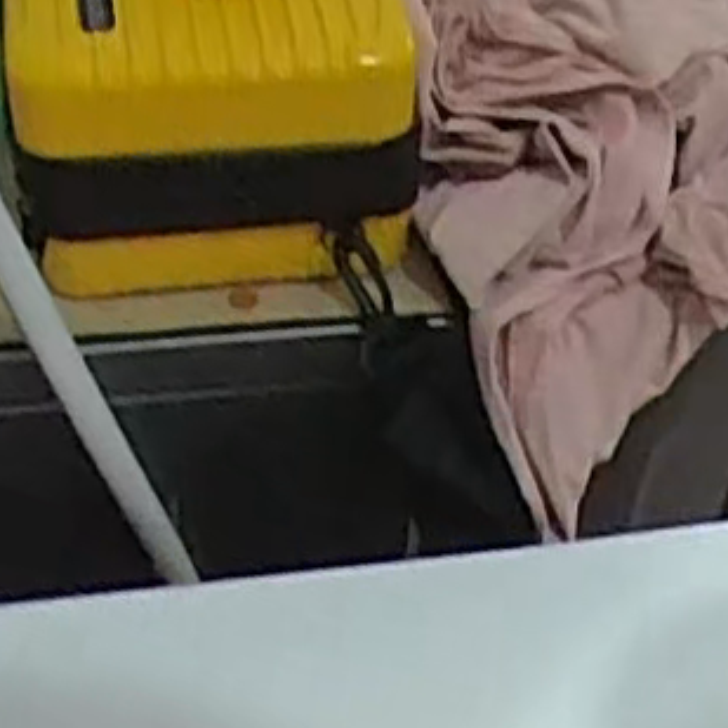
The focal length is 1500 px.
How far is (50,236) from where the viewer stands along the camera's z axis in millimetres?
586

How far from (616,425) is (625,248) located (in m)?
0.074

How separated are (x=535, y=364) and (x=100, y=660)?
203 millimetres

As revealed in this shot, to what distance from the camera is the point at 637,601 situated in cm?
57.6

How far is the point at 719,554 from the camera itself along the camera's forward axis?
58.8 cm

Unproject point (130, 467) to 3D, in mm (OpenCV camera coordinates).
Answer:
(-98, 44, 630)

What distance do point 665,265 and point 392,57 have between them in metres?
0.143

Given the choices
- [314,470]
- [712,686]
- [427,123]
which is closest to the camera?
[712,686]

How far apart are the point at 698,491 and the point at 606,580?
0.149 meters

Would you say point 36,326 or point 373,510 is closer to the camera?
point 36,326

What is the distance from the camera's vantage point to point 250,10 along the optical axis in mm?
573

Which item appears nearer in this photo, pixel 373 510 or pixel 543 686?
pixel 543 686

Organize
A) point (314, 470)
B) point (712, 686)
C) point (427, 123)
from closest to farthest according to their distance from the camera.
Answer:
point (712, 686) → point (427, 123) → point (314, 470)

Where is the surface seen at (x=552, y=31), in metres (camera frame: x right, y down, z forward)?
(0.078, -0.137, 0.637)

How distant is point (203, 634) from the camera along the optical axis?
568 millimetres

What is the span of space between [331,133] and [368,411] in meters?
0.121

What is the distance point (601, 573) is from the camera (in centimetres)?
58.5

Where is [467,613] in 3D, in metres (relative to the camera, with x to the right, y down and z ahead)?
(0.040, 0.097, 0.576)

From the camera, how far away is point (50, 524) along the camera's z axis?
63.2 centimetres

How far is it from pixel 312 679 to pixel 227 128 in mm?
207

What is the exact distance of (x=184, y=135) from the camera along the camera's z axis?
55.5 cm

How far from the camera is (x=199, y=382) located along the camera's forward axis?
614mm

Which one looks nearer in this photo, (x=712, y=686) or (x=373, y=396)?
(x=712, y=686)
